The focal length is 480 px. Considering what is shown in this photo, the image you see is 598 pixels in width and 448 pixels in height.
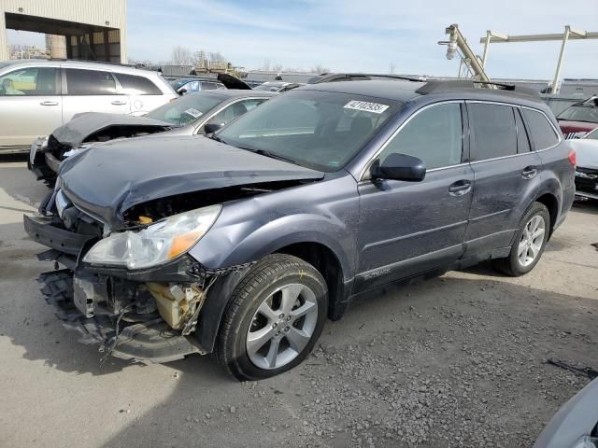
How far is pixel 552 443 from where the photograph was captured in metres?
1.72

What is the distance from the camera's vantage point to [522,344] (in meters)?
3.59

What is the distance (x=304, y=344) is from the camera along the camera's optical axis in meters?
3.05

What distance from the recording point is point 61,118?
8227mm

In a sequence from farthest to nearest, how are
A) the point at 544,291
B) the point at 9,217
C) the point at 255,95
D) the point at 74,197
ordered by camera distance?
the point at 255,95, the point at 9,217, the point at 544,291, the point at 74,197

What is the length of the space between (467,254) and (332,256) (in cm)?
156

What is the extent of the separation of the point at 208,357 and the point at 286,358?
52cm

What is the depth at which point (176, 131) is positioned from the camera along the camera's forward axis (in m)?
5.80

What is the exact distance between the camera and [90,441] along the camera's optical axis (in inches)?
93.4

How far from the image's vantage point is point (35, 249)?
4594mm

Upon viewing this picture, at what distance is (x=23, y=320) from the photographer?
337 centimetres

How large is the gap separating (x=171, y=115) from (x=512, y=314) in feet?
16.6

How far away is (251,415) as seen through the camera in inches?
104

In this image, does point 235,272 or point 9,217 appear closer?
point 235,272

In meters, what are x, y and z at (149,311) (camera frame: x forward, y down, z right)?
(2.65, 0.48, -0.82)

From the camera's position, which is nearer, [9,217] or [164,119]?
[9,217]

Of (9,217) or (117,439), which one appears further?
(9,217)

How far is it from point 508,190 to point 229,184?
2.67 m

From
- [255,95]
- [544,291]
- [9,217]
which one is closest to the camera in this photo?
[544,291]

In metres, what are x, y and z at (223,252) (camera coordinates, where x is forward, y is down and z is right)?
(2.51, 0.15, -0.39)

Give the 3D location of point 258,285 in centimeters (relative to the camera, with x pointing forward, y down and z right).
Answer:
(267, 34, -23)

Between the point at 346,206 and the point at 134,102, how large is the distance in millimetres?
6813

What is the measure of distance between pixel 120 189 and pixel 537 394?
280cm
